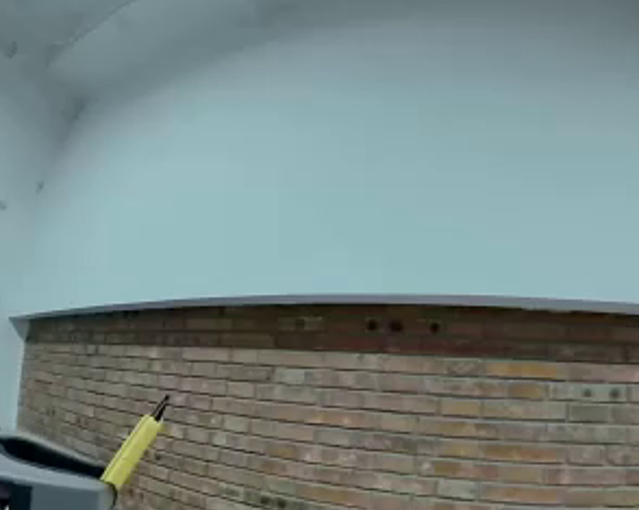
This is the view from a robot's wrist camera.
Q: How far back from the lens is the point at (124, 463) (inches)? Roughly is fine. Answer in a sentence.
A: Measured from the camera, the point at (124, 463) is 8 in away.
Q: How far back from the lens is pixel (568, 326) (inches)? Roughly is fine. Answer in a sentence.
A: Measured from the camera, pixel (568, 326) is 29 in away.
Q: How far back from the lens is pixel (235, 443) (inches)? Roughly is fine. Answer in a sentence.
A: Measured from the camera, pixel (235, 443) is 37 in away.
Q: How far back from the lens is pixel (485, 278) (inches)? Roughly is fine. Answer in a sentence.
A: Measured from the camera, pixel (485, 278) is 29 in away.
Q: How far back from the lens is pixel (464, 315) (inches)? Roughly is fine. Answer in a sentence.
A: Measured from the camera, pixel (464, 315) is 34 in away.
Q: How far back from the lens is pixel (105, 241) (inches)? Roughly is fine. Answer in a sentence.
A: Measured from the camera, pixel (105, 241) is 56 in away.
